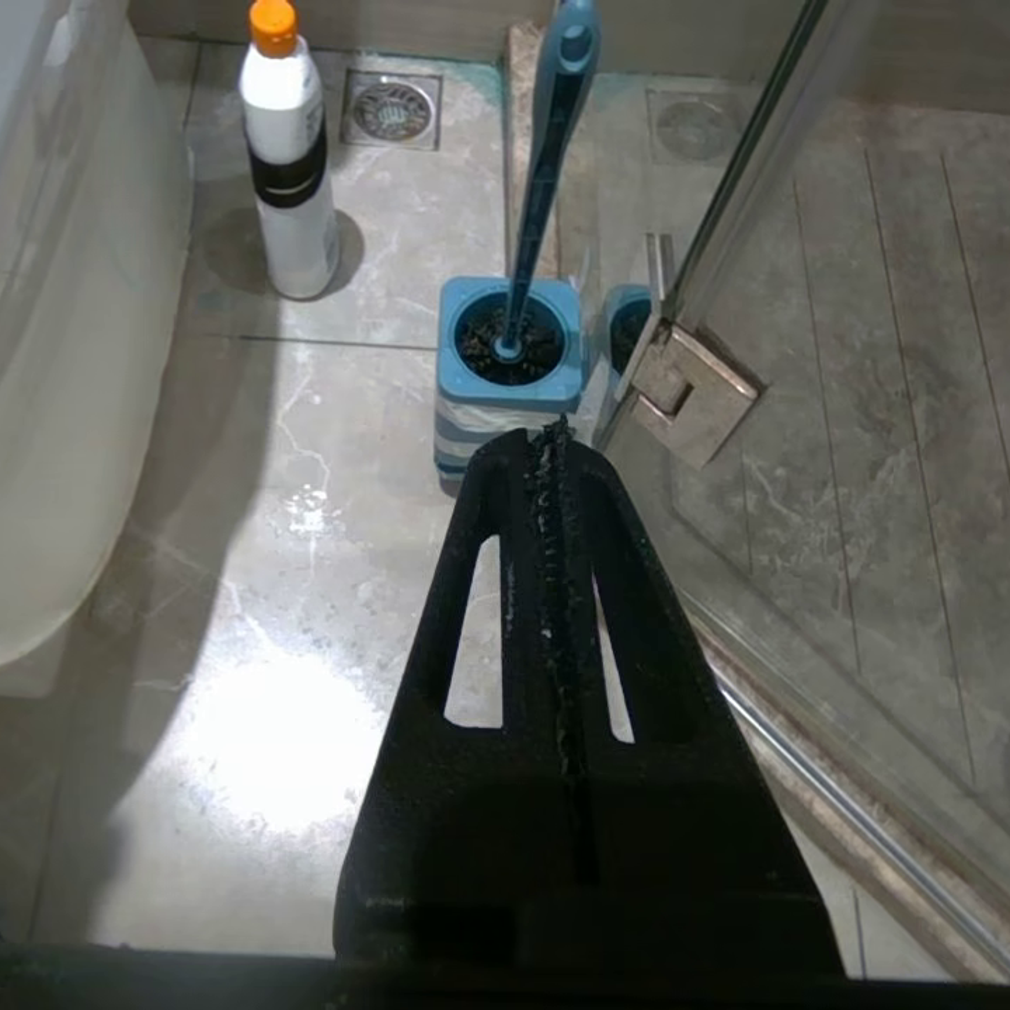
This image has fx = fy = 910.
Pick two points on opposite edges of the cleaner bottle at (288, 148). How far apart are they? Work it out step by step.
Actual size ≈ 6.1 cm
Edges: (248, 154), (326, 143)
Size in pixels = sqrt((326 - 248)^2 + (154 - 143)^2) = 79 px
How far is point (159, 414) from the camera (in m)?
0.78
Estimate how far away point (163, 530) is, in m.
0.74
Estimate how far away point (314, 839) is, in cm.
66.3
